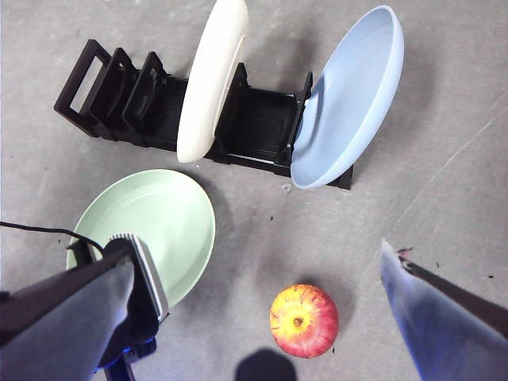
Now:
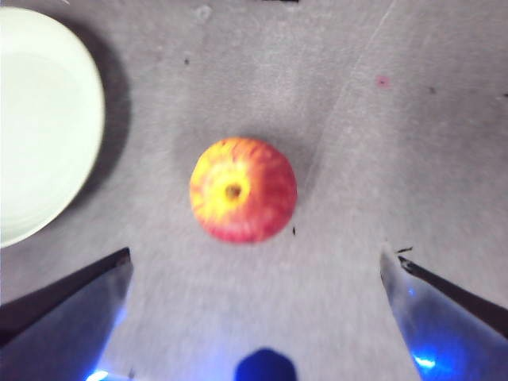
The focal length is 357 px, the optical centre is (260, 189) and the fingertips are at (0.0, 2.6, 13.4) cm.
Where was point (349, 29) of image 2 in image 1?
[383, 213]
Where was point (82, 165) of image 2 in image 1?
[196, 274]
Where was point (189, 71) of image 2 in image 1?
[272, 225]
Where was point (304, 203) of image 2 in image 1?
[342, 331]
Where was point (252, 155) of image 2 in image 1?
[313, 301]
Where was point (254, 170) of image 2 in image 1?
[313, 311]
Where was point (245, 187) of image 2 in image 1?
[306, 321]
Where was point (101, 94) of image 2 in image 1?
[214, 231]
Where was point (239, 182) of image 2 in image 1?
[303, 316]
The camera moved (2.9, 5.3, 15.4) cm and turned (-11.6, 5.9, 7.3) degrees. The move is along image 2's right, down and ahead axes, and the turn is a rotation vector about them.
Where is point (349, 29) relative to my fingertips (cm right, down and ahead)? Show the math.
Same point in image 1: (383, 213)
Lens distortion: small
With the camera's turn undone = (383, 213) rotated by (11.6, -5.9, -7.3) degrees = (342, 128)
Disparity in y = 128 − 29 = 99 px
Pixels from centre = 128 − 189 = -61 px
Depth = (focal length × move down − pixels from centre × move ahead) / disparity = (357 × 5.3 − (-61) × 15.4) / 99 = (1892.1 − (-939.4)) / 99 = 2831.5 / 99 = 28.6 cm
Right of the camera = (x − centre x) × depth / focal length = (349 − 260) × 28.6 / 357 = 7.1 cm
Down from the camera = (y − centre y) × depth / focal length = (29 − 189) × 28.6 / 357 = -12.8 cm
Offset = (right, down, depth) − fingertips = (7.1, -12.8, 28.6) − (0.0, 2.6, 13.4) = (7.1, -15.4, 15.2) cm
If I closed now, would that point be between the fingertips? no
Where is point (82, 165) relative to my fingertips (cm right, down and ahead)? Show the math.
Same point in image 1: (196, 274)
Lens distortion: small
With the camera's turn undone = (196, 274) rotated by (11.6, -5.9, -7.3) degrees = (166, 211)
Disparity in x = 166 − 82 = 84 px
Pixels from centre = 166 − 260 = -94 px
Depth = (focal length × move right − pixels from centre × move ahead) / disparity = (357 × 2.9 − (-94) × 15.4) / 84 = (1035.3 − (-1447.6)) / 84 = 2482.9 / 84 = 29.6 cm
Right of the camera ≈ -14.6 cm
Down from the camera ≈ -2.0 cm
Offset = (right, down, depth) − fingertips = (-14.6, -2.0, 29.6) − (0.0, 2.6, 13.4) = (-14.6, -4.6, 16.2) cm
If I closed now, would that point be between the fingertips? no
